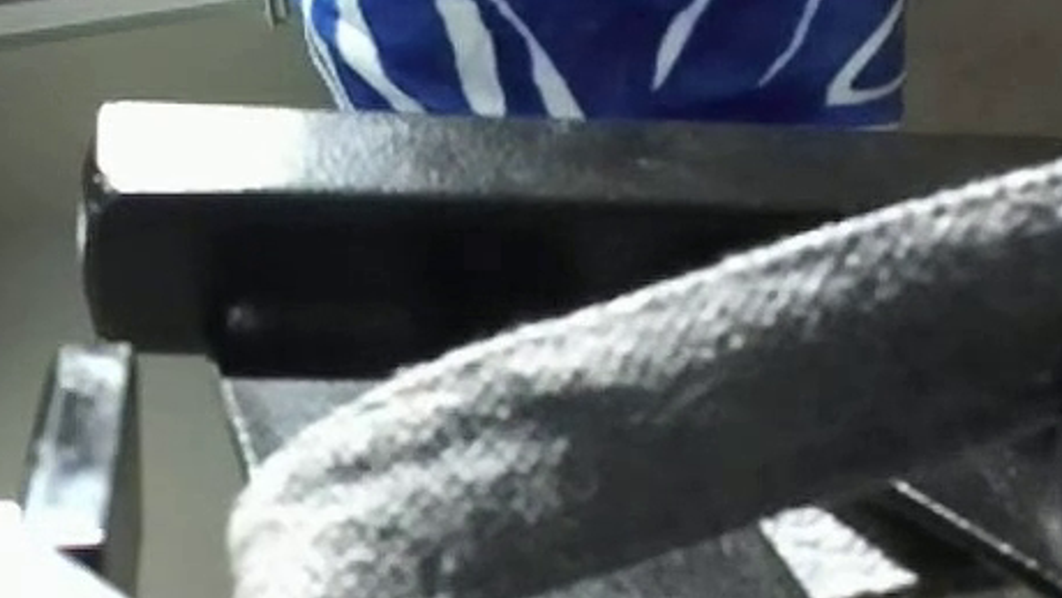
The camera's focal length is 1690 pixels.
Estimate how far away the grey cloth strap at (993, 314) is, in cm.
15.6
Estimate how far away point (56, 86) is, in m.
4.65
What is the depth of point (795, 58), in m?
1.20
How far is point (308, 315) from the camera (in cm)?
21.6
